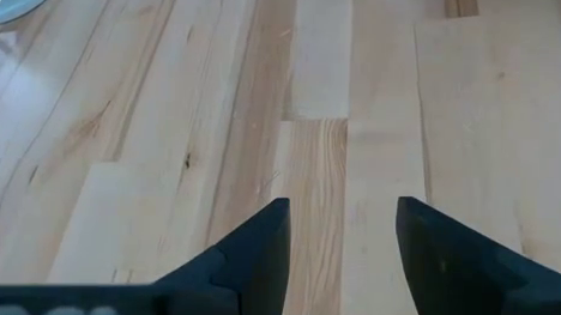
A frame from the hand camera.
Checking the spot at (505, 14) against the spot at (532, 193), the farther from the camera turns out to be the spot at (505, 14).
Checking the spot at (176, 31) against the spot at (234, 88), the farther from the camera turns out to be the spot at (176, 31).
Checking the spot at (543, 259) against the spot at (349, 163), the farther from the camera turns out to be the spot at (349, 163).
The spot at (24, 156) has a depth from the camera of 297 mm.
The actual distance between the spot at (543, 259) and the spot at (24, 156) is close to 338 mm.
